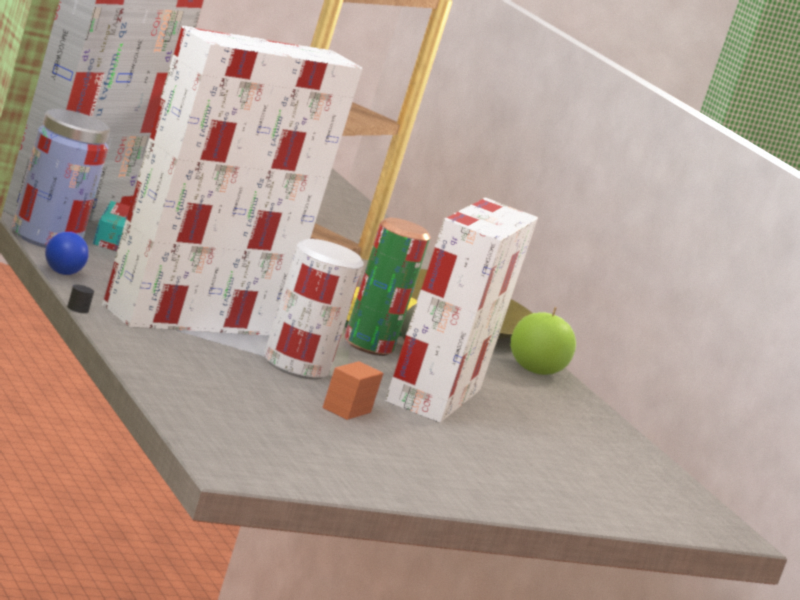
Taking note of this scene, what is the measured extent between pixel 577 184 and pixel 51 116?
2.721 feet

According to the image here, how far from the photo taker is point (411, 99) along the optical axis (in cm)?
266.0

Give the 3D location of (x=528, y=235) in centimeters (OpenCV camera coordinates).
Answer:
(12.7, -6.4, 230.0)

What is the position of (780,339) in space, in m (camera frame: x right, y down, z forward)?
(0.415, 0.043, 2.534)

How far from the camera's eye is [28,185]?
2.362m

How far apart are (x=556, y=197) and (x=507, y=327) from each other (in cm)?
42.7

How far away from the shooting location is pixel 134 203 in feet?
7.272

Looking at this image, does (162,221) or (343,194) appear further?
(343,194)

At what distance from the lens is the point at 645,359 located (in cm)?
275.3

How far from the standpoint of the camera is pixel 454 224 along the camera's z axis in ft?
7.165

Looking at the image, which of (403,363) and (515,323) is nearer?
(403,363)

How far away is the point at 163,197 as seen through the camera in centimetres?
218.0

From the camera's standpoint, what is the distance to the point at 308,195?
2.277m

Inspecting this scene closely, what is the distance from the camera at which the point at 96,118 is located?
2.447 meters

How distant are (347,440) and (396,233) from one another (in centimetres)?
30.5

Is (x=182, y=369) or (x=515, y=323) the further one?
(x=515, y=323)

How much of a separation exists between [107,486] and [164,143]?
2075 mm
